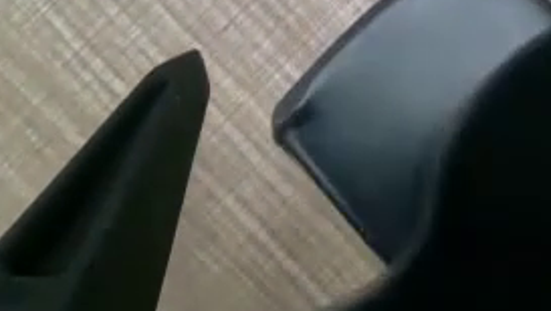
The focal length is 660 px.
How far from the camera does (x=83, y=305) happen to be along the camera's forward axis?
8.0cm

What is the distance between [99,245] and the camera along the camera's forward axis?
0.085m

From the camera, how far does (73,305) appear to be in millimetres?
78

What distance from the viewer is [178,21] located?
0.573ft

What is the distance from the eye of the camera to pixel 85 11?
0.179 m

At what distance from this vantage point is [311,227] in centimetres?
16.6

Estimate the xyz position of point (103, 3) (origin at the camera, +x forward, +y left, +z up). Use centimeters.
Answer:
(17.8, 4.3, 3.9)

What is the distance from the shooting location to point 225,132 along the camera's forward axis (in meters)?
0.171

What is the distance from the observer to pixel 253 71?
0.170m

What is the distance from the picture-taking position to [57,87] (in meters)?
0.179
